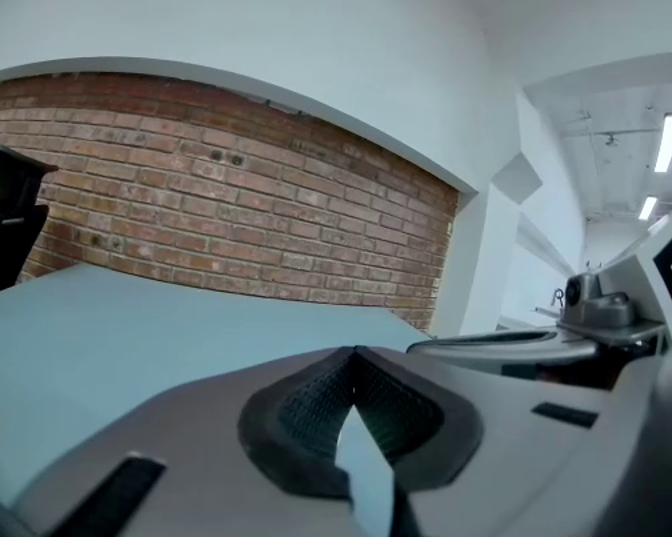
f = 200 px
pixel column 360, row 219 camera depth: 30.0 in
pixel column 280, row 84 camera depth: 17.3 in
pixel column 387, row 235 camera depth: 32.2 in
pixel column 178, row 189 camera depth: 20.4 in
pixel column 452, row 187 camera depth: 36.1 in
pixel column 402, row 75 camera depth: 21.7 in
